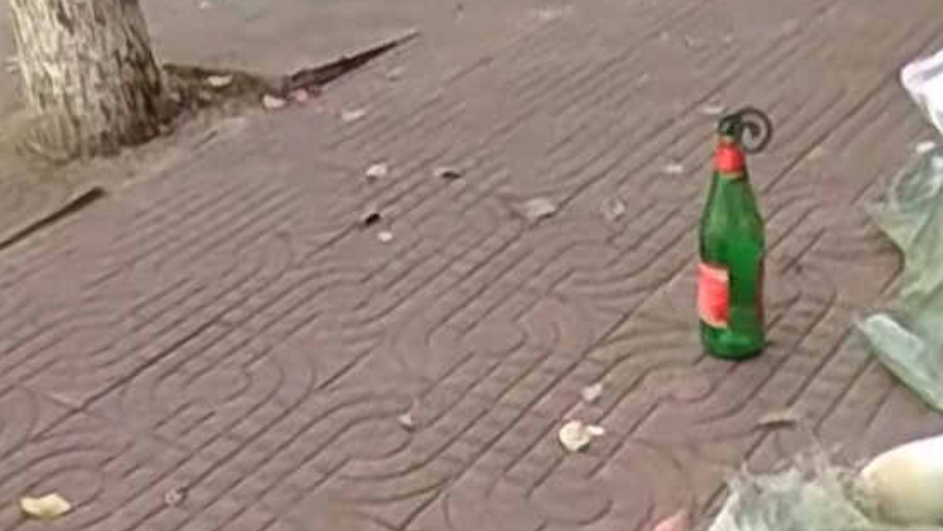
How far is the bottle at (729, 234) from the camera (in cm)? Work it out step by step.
Edges: (736, 110), (729, 360)
Physical span ≈ 30.2 cm
Apparent span = √((736 − 729)² + (360 − 110)²) = 250 px
Focal length ≈ 1320 px
Depth = focal length × physical span ÷ apparent span = 1320 × 30.2 ÷ 250 = 159.5 cm
